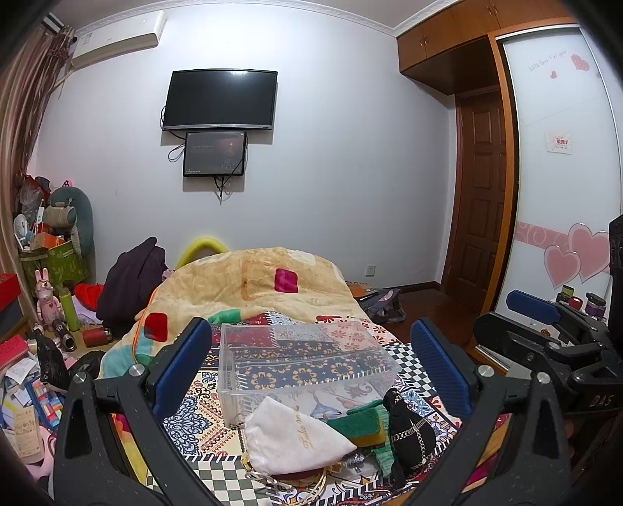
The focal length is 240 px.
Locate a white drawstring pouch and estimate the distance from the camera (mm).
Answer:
(290, 438), 190 mm

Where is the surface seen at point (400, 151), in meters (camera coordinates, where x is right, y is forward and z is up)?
(0.738, 1.770, 0.836)

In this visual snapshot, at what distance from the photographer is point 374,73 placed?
1.52 m

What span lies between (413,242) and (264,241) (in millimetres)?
1316

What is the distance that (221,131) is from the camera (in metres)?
1.27

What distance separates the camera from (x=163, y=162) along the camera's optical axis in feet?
4.12

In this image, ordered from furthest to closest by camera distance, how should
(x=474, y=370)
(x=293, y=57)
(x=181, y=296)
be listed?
(x=293, y=57) → (x=181, y=296) → (x=474, y=370)

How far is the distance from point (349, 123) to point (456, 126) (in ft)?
3.97

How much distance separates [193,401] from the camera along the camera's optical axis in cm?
27.2

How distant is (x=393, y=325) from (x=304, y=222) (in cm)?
97.3

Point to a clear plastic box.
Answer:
(300,360)

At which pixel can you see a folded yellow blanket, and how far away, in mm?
(265,280), 794 mm

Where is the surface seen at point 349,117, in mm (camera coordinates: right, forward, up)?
(278, 1564, 994)

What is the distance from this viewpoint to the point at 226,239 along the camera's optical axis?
5.019 ft

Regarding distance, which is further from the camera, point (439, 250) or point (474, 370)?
point (439, 250)

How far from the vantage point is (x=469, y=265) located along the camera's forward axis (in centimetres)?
181.9

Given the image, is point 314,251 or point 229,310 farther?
point 314,251

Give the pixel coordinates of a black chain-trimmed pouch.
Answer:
[411, 430]

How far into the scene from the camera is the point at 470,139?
1682 millimetres

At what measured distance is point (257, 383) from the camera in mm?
338

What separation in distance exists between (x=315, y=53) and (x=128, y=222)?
1.81 metres
